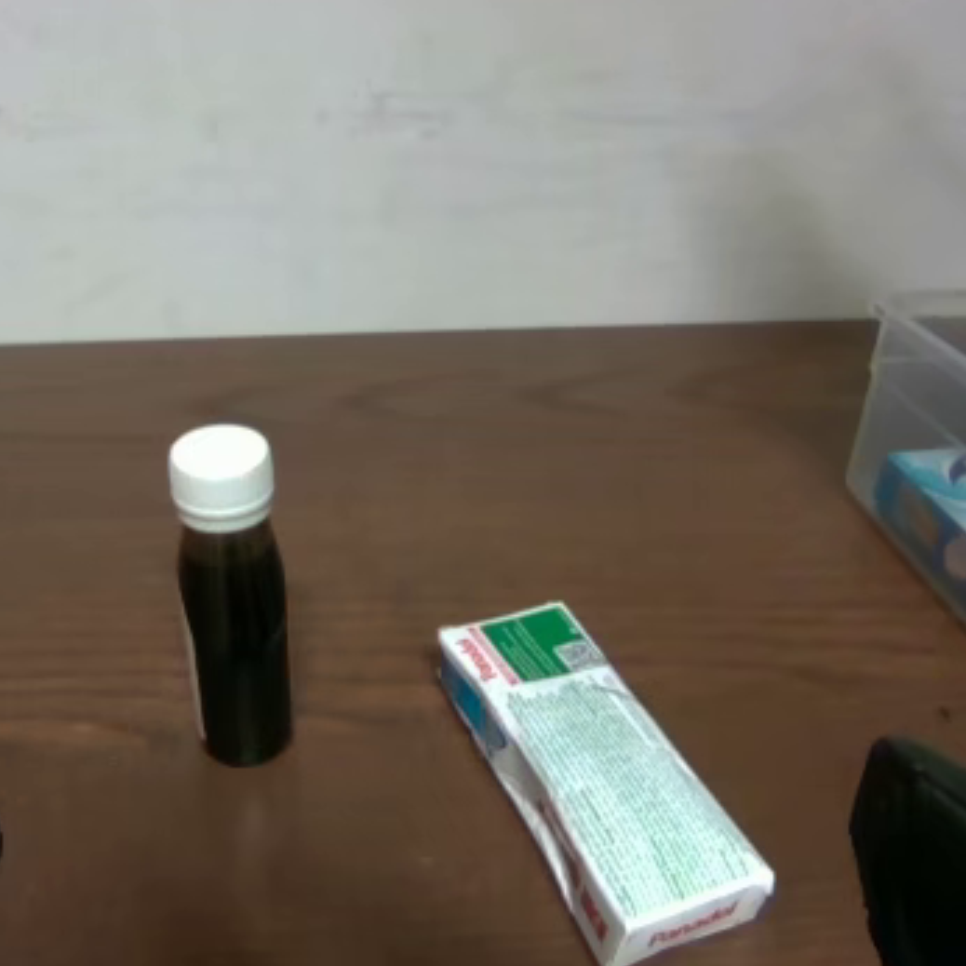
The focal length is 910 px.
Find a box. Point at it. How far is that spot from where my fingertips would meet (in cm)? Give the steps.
Where the fingertips would meet: pixel (393, 788), depth ≈ 9.5 cm
Box: pixel (665, 880), depth ≈ 24.0 cm
Ahead = object depth - fingertip depth = 24.0 - 9.5 = 14.5 cm
Right of the fingertips ≈ 7.1 cm
Down from the fingertips ≈ 7.6 cm
Straight-line distance = sqrt(ahead^2 + right^2 + down^2) = sqrt(14.5^2 + 7.1^2 + 7.6^2) = 17.8 cm
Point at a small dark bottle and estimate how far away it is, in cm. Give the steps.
Location: (219, 462)
Edges: (183, 599), (283, 590)
Size in pixels = sqrt((283 - 183)^2 + (599 - 590)^2) = 100 px
Physical size ≈ 3.0 cm
Distance from the camera = focal length * physical size / size in pixels = 910 * 3.0 / 100 = 27.3 cm
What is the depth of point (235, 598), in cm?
26.9
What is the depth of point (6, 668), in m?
0.344
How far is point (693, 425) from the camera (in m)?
0.514
